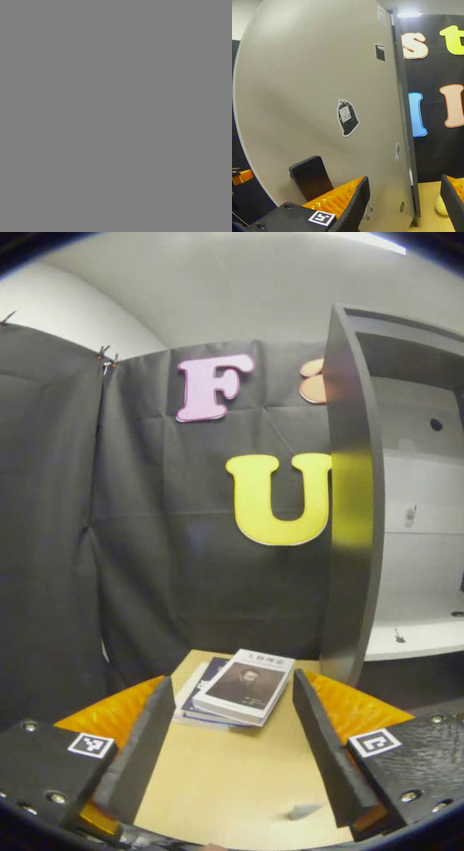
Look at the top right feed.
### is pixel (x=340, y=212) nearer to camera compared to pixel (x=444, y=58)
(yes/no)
Yes

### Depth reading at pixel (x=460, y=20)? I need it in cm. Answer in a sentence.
The camera is 66.5 centimetres from pixel (x=460, y=20).

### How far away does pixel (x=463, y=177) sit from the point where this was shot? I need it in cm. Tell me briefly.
78.0 centimetres or so.

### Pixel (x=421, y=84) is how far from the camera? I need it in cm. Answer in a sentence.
I'd say 83.2 centimetres.

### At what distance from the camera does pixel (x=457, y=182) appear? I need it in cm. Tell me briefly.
Maybe 9.5 centimetres.

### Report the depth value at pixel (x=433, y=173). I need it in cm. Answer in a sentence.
That's 85.5 centimetres.

